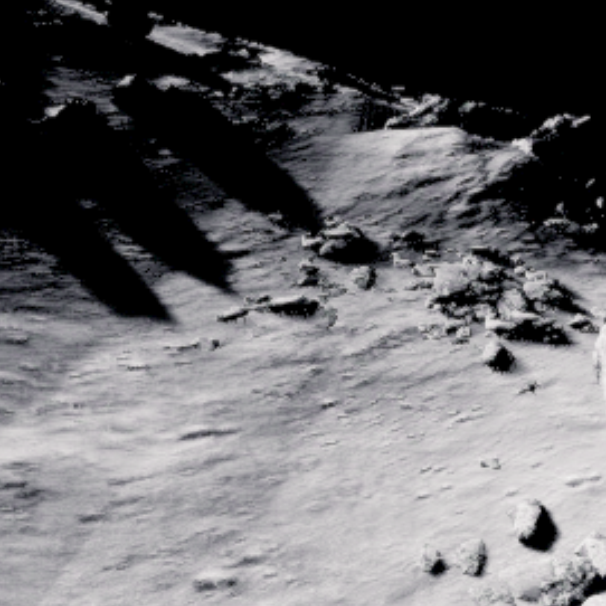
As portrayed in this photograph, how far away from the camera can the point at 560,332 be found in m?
24.0

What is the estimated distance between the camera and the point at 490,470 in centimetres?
1756

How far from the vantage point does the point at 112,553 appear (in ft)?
51.1

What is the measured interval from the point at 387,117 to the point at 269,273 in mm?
20322

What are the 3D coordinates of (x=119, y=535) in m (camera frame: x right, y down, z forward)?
(-3.42, 4.46, 16.09)

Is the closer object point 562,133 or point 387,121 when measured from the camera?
point 562,133

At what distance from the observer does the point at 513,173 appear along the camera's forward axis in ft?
117

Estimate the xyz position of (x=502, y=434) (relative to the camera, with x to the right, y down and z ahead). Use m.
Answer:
(5.34, 3.41, 18.93)

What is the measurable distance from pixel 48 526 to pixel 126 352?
8379 mm

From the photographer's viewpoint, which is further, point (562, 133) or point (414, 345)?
point (562, 133)

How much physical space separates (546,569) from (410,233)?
19.5 meters

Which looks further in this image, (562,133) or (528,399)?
(562,133)

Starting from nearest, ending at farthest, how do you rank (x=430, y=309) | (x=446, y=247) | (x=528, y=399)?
(x=528, y=399), (x=430, y=309), (x=446, y=247)

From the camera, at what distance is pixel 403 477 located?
58.6 feet

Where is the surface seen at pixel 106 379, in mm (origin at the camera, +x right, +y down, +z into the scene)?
(-5371, 1972, 22546)

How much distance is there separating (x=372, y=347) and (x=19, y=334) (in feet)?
35.0

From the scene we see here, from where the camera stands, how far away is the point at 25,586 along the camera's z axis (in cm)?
1456

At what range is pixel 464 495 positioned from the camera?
16.9m

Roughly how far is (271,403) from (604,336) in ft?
31.7

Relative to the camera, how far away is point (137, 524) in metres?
16.4

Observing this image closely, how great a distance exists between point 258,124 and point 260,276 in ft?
54.4

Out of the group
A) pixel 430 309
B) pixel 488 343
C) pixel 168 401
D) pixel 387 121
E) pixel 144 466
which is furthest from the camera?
pixel 387 121

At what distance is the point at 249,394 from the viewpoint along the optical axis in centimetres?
2199
